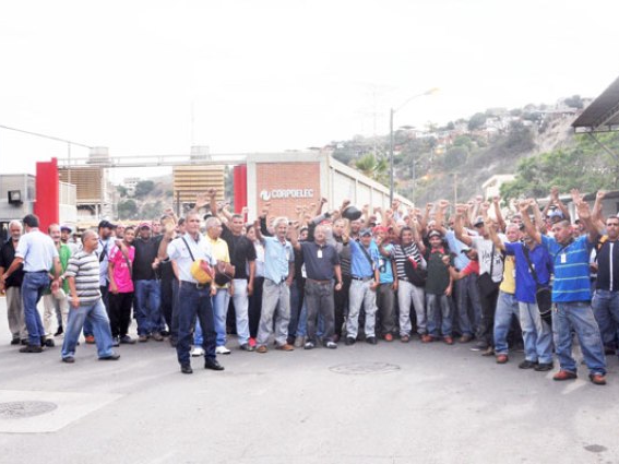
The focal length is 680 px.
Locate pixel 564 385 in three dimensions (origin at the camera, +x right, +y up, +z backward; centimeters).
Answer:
(276, -167, -727)

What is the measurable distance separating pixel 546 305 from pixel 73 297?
6202mm

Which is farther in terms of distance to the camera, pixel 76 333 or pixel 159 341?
pixel 159 341

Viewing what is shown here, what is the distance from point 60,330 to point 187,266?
4584 mm

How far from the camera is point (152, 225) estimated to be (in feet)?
38.8

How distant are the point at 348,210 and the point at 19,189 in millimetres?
22087

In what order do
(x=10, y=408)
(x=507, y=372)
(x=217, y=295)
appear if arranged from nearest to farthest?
(x=10, y=408) < (x=507, y=372) < (x=217, y=295)

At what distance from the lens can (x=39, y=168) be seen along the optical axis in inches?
1212

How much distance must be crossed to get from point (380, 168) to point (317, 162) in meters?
25.3

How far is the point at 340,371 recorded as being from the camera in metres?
8.30

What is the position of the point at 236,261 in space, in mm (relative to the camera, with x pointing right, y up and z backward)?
(-1092, -440, -10114)

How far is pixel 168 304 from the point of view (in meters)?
11.2

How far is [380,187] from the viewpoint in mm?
46081

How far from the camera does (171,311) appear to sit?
11.2 meters

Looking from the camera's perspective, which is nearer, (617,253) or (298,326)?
(617,253)

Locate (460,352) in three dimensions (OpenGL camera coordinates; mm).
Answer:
(2151, -1714, -9613)

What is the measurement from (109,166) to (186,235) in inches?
969

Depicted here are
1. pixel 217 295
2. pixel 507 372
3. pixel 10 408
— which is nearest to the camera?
pixel 10 408

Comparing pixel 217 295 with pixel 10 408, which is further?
pixel 217 295

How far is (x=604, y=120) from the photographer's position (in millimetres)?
19855

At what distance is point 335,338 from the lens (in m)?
10.6

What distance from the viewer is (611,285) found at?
8437 mm

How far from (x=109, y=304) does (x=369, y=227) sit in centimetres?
446
